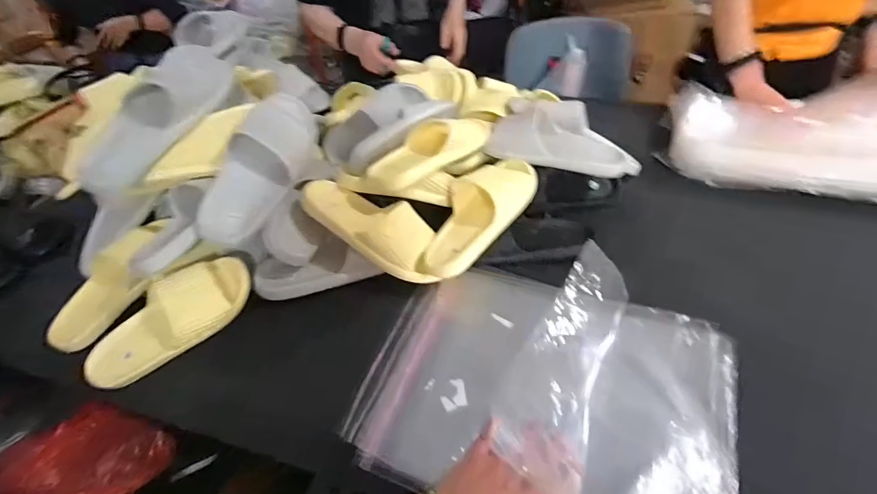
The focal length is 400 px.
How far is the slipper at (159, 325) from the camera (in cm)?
60.2
